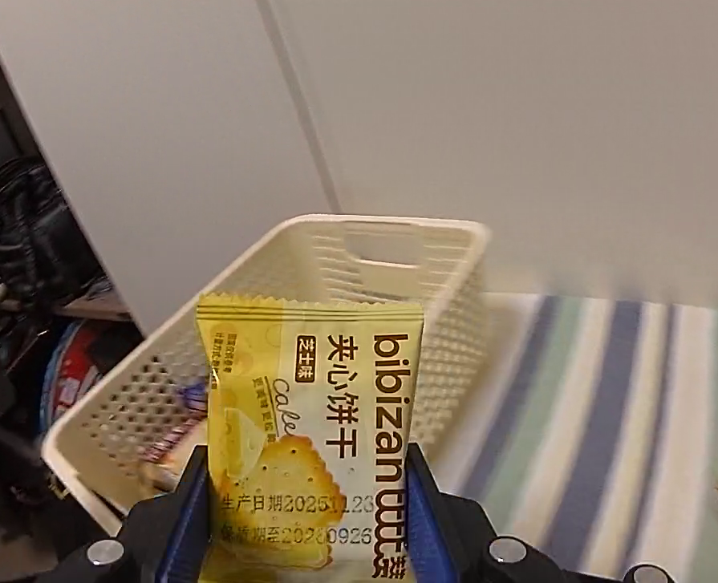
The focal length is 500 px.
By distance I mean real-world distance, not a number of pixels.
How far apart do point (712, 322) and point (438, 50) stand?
11.73 inches

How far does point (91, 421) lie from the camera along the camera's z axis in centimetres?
29.0

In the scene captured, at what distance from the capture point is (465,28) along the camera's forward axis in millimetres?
307

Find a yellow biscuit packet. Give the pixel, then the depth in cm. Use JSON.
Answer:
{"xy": [313, 436], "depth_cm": 10.6}

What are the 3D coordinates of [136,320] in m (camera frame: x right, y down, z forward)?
(-0.360, 0.044, 0.747)

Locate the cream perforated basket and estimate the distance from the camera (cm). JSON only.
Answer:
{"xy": [116, 396], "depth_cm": 30.7}

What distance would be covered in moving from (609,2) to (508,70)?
0.092m

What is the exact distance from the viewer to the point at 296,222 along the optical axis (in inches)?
16.41

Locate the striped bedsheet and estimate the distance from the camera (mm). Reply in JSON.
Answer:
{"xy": [630, 380], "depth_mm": 313}

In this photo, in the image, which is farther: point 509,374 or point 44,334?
point 44,334

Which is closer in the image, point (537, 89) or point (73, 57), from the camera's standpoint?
point (537, 89)

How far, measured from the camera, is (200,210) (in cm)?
52.9

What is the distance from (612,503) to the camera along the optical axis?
0.245 meters

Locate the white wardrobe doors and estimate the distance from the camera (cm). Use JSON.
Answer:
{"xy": [469, 43], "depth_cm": 31.3}

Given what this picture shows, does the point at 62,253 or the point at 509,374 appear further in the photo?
the point at 62,253

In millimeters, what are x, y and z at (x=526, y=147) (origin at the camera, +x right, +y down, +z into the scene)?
(126, -108, 343)

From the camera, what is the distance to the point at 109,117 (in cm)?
49.4

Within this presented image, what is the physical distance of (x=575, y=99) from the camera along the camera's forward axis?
30.5cm

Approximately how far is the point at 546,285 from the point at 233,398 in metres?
0.352

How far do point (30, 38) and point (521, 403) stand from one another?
2.174 ft

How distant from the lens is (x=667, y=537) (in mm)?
214
